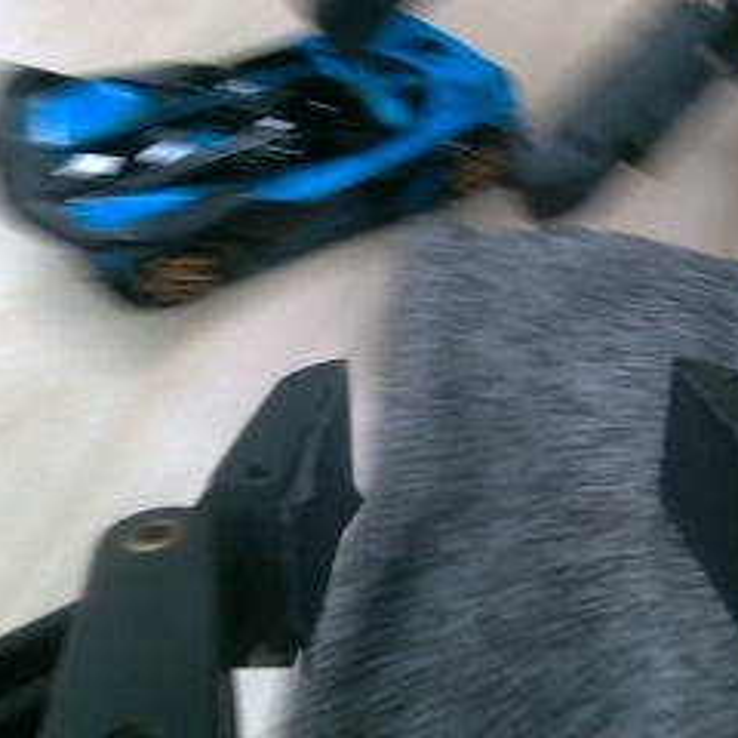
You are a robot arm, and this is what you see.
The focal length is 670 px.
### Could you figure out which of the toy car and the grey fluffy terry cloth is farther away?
toy car

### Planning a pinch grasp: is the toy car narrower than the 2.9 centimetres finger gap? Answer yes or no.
No.

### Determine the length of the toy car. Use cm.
13.5

